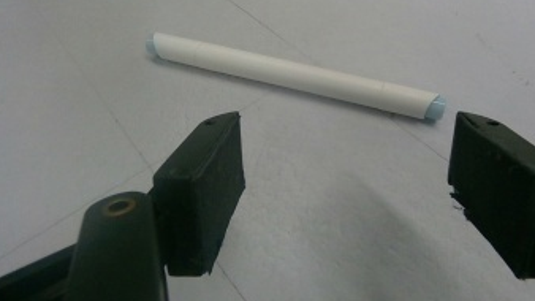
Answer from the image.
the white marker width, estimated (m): 0.012
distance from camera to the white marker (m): 0.161
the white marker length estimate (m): 0.146
